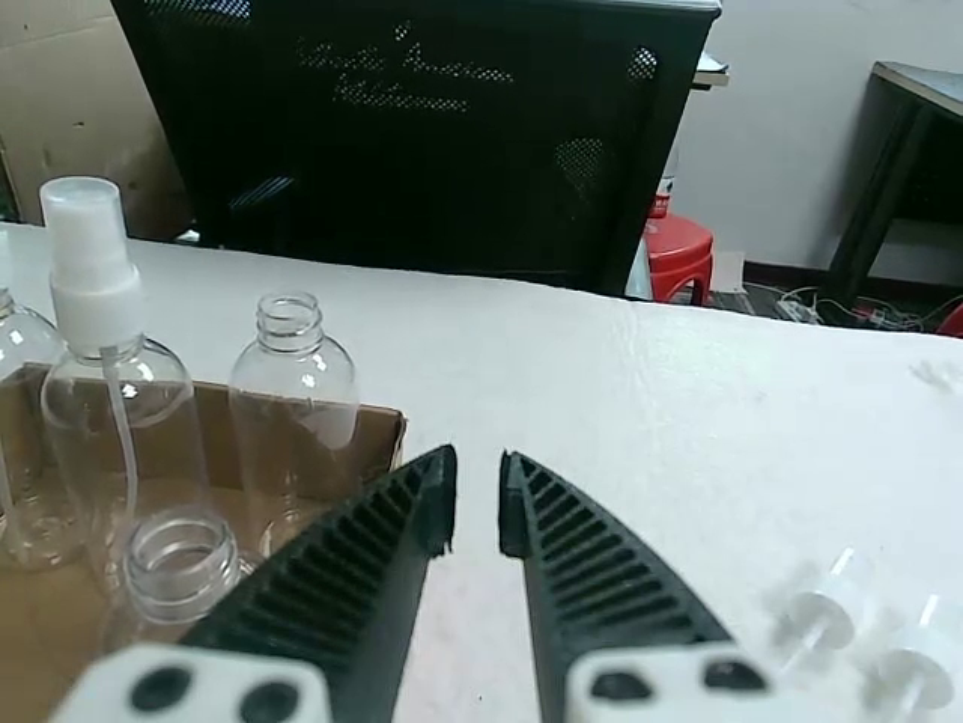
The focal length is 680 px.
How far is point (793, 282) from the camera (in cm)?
243.2
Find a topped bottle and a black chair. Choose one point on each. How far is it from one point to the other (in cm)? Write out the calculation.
Topped bottle: pixel (94, 377), depth ~ 20.8 cm
Black chair: pixel (438, 136), depth ~ 59.0 cm
Difference across the image ~ 21.4 cm
Depth difference = 59.0 - 20.8 = 38.2 cm
Straight-line distance = sqrt(difference across the image**2 + depth difference**2) = sqrt(21.4**2 + 38.2**2) = 43.8 cm
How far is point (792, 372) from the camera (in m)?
0.458
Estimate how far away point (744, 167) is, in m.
2.235
